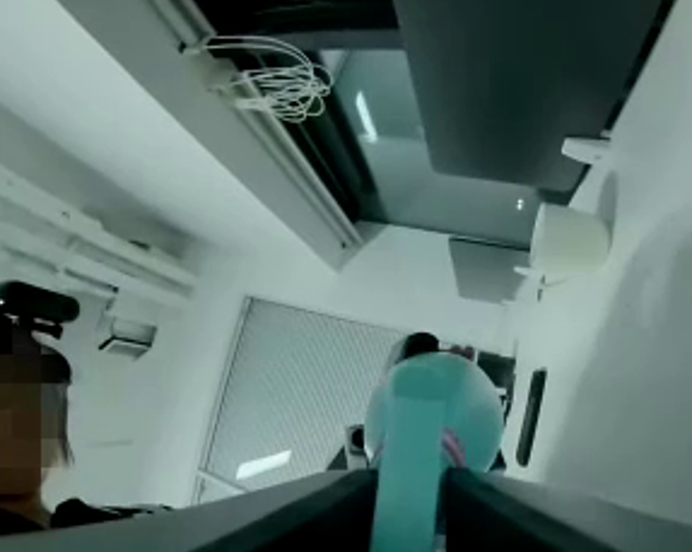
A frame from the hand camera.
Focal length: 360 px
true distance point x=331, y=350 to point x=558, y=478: 1713 millimeters
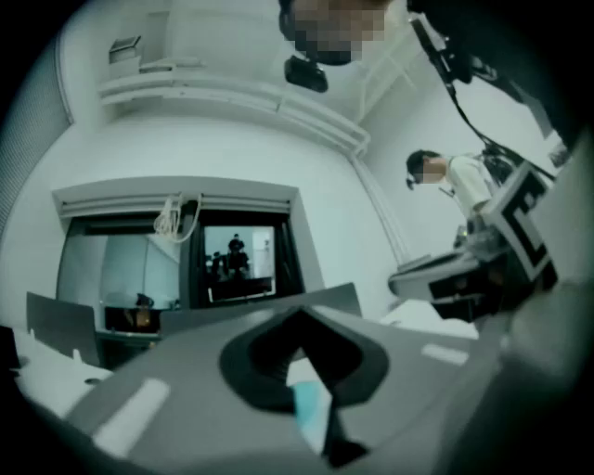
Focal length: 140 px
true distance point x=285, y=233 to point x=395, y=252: 1175 millimeters
